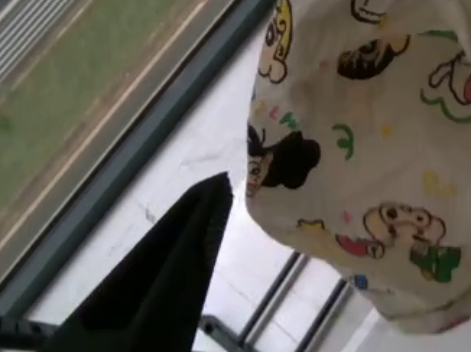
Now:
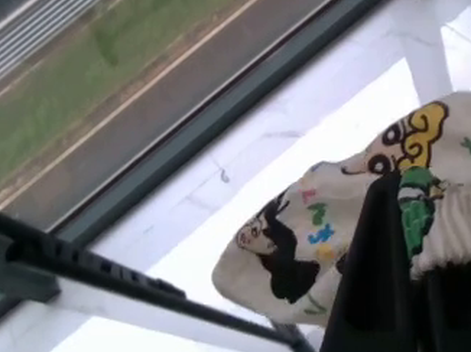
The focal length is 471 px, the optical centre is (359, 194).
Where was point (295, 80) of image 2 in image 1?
[202, 102]
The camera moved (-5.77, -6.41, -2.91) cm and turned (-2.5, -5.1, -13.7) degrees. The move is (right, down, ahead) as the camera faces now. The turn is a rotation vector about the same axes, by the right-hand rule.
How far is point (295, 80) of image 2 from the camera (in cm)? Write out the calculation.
In image 1: (202, 102)
Lens distortion: small
With the camera's turn undone = (202, 102) rotated by (2.5, 5.1, 13.7) degrees = (274, 54)
Shift in y = 54 - 80 = -26 px
Pixels from centre = 54 - 194 = -140 px
Depth = (focal length · move down - pixels from centre · move ahead) / shift = (471 · (-6.41) - (-140) · (-2.91)) / (-26) = (-3019.11 - 407.4) / (-26) = -3426.51 / (-26) = 131.8 cm
